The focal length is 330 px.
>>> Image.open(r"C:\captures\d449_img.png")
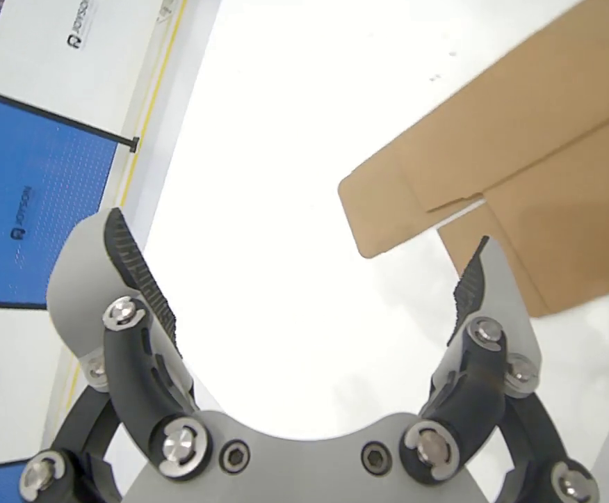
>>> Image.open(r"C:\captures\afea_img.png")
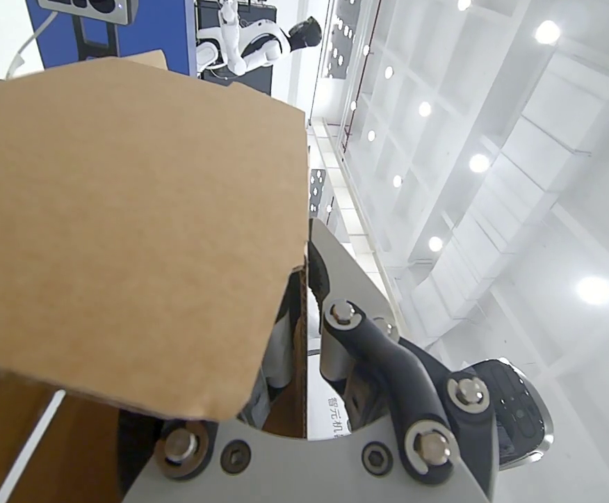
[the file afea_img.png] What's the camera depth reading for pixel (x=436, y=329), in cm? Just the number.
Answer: 551.5
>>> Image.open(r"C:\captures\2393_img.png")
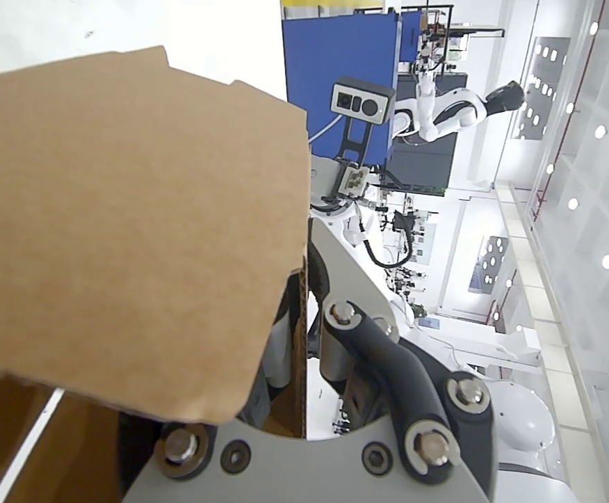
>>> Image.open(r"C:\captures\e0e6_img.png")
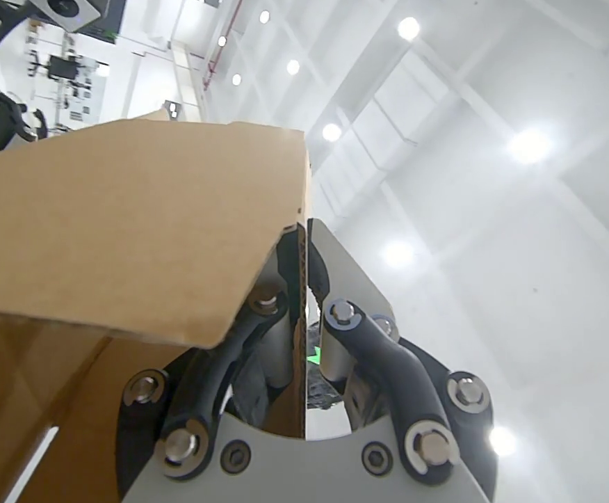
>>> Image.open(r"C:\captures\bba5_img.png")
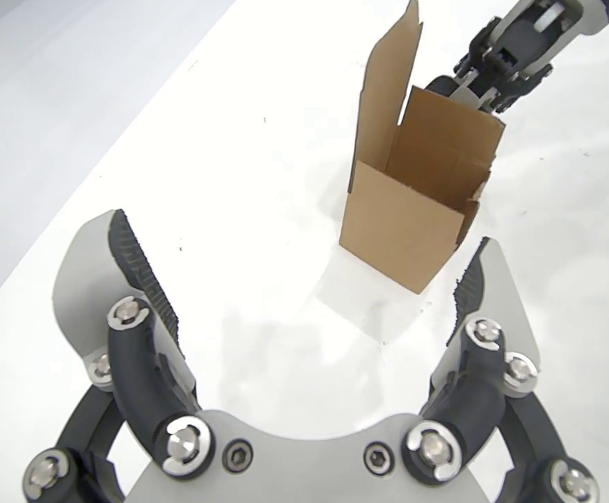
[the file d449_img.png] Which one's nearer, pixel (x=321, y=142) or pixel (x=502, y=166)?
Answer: pixel (x=502, y=166)
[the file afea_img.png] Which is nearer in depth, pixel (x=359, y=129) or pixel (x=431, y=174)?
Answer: pixel (x=431, y=174)
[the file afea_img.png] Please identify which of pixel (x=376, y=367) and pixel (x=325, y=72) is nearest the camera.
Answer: pixel (x=376, y=367)
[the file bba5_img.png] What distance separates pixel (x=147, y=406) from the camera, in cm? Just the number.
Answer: 6.6
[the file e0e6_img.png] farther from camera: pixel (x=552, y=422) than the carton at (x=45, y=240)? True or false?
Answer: true
